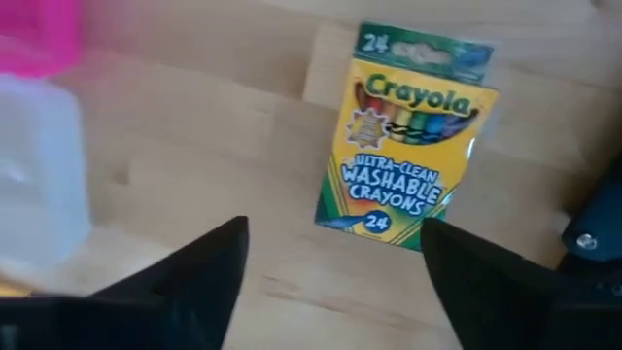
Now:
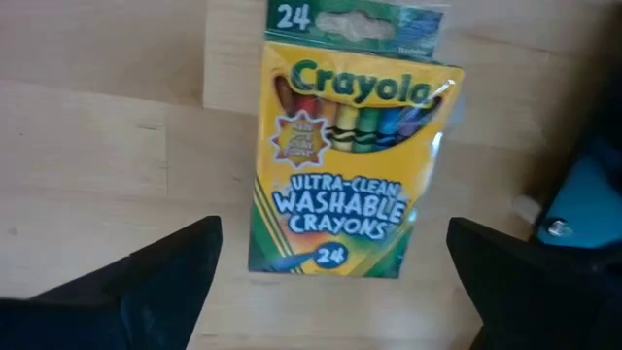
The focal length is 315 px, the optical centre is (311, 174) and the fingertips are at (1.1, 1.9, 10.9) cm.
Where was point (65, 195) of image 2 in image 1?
[198, 150]
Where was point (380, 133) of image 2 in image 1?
[426, 131]
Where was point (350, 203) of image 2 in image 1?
[397, 182]
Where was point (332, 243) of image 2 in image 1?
[379, 212]
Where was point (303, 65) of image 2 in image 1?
[376, 77]
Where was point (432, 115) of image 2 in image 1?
[469, 123]
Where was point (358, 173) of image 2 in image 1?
[405, 159]
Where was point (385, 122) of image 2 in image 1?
[431, 124]
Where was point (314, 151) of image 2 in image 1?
[376, 138]
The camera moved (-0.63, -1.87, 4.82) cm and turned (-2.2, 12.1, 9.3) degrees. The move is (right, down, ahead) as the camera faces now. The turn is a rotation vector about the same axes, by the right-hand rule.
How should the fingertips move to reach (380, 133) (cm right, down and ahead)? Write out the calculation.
In image 1: (426, 131)
Lens distortion: small
With the camera's turn undone = (426, 131) rotated by (2.2, -12.1, -9.3) degrees = (347, 109)
Parallax in x = 347 - 380 = -33 px
Pixels from centre = 347 - 311 = 36 px
Depth = (focal length * move right - pixels from centre * move ahead) / parallax = (315 * (-0.63) - 36 * 4.82) / (-33) = (-198.45 - 173.52) / (-33) = -371.97 / (-33) = 11.3 cm
Right of the camera = (x - centre x) * depth / focal length = (380 - 311) * 11.3 / 315 = 2.5 cm
Down from the camera = (y - centre y) * depth / focal length = (133 - 174) * 11.3 / 315 = -1.5 cm
Offset = (right, down, depth) - fingertips = (2.5, -1.5, 11.3) - (1.1, 1.9, 10.9) = (1.4, -3.4, 0.4) cm
If I closed now, would that point be between the fingertips? no
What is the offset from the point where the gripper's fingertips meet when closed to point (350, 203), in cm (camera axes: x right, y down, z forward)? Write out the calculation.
In image 1: (397, 182)
Lens distortion: small
With the camera's turn undone = (397, 182) rotated by (2.2, -12.1, -9.3) degrees = (328, 162)
Parallax in y = 162 - 203 = -41 px
Pixels from centre = 162 - 174 = -12 px
Depth = (focal length * move down - pixels from centre * move ahead) / parallax = (315 * (-1.87) - (-12) * 4.82) / (-41) = (-589.05 - (-57.84)) / (-41) = -531.21 / (-41) = 13.0 cm
Right of the camera = (x - centre x) * depth / focal length = (350 - 311) * 13.0 / 315 = 1.6 cm
Down from the camera = (y - centre y) * depth / focal length = (203 - 174) * 13.0 / 315 = 1.2 cm
Offset = (right, down, depth) - fingertips = (1.6, 1.2, 13.0) - (1.1, 1.9, 10.9) = (0.5, -0.7, 2.1) cm
If I closed now, would that point be between the fingertips? no
